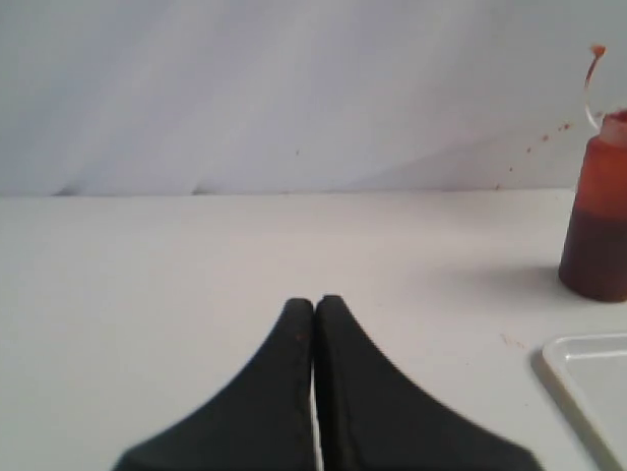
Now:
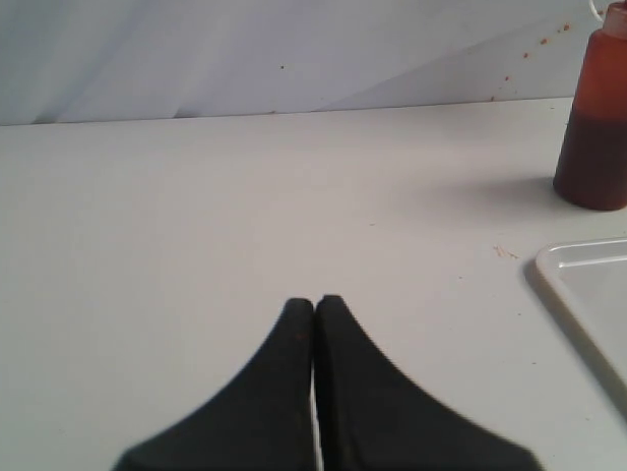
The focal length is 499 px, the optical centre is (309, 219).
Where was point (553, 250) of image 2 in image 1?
[559, 342]
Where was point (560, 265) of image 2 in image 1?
[567, 356]
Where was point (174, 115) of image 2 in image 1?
[192, 192]
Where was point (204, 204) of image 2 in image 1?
[219, 279]
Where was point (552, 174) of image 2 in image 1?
[557, 264]
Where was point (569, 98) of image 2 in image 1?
[572, 191]
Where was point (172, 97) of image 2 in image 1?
[193, 174]
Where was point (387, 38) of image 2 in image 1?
[398, 128]
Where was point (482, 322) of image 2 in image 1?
[489, 413]
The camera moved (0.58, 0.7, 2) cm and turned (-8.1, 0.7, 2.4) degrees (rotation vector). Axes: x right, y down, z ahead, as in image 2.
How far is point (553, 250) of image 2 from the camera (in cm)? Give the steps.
In image 1: (559, 342)
Lens distortion: small
Without the rotation = (559, 342) rotated by (8.1, -0.7, -2.4) degrees = (549, 259)
Parallax in y = 259 − 250 = 9 px, too small to triangulate
Depth by eye ≈ 40.1 cm
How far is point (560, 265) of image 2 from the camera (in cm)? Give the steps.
In image 1: (567, 356)
Lens distortion: small
Without the rotation = (567, 356) rotated by (8.1, -0.7, -2.4) degrees = (557, 272)
Parallax in y = 272 − 265 = 7 px, too small to triangulate
Depth by eye ≈ 39.5 cm
